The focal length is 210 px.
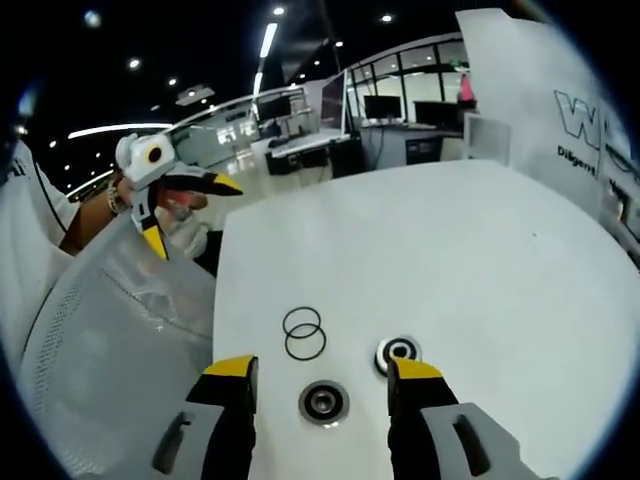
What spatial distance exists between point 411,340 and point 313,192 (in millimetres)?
459

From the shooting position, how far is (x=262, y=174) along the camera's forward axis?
390.0 centimetres

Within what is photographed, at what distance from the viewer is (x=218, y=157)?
436.3 cm

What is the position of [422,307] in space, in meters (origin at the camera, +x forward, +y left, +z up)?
(0.217, -0.113, -0.059)

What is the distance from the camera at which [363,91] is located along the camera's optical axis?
3.644 m

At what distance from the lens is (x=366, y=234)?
0.348m

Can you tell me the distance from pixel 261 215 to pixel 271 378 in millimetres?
381

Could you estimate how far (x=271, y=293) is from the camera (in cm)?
27.2

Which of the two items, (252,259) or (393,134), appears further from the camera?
(393,134)

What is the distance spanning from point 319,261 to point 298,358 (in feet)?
0.497

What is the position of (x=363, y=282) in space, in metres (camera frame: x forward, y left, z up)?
(0.263, -0.052, -0.034)

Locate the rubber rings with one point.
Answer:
(305, 335)

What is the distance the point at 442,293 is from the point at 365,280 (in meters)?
0.101

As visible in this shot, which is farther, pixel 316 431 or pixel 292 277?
pixel 292 277

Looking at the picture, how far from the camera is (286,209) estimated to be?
18.88 inches

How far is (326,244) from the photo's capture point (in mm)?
342

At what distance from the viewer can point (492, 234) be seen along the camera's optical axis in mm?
294

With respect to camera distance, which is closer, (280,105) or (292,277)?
(292,277)
